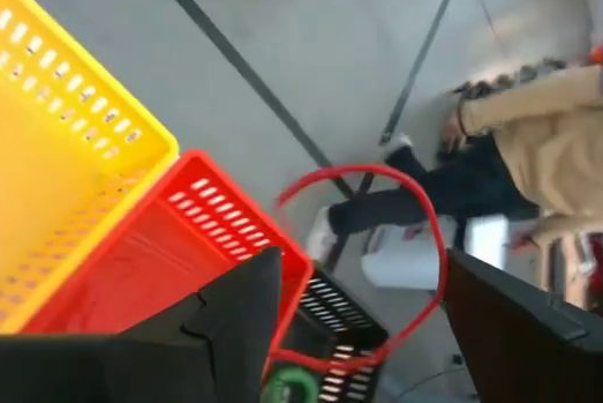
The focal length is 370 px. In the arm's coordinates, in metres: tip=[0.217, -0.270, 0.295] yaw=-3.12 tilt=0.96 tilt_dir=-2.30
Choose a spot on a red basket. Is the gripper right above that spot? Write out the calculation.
Red basket: at (164, 259)
Spot straight below the gripper: (149, 282)
Offset right in the picture ≈ 0.007 m
Offset up in the picture ≈ 0.015 m
Picture right, in the arm's axes = (cos(yaw), sin(yaw)) = (cos(-3.12), sin(-3.12)) = (-1.000, -0.022)
Picture up, in the arm's axes = (-sin(yaw), cos(yaw)) = (0.022, -1.000)
Move = offset right * picture right + offset up * picture up = 0.007 * (-1.000, -0.022) + 0.015 * (0.022, -1.000) = (-0.007, -0.015) m
Target = tip + move = (0.217, -0.270) + (-0.007, -0.015) = (0.210, -0.285) m
Distance to move = sqrt((-0.007)^2 + (-0.015)^2) = 0.017 m
Lined up (within 0.02 m)? 0.017 < 0.02, so yes
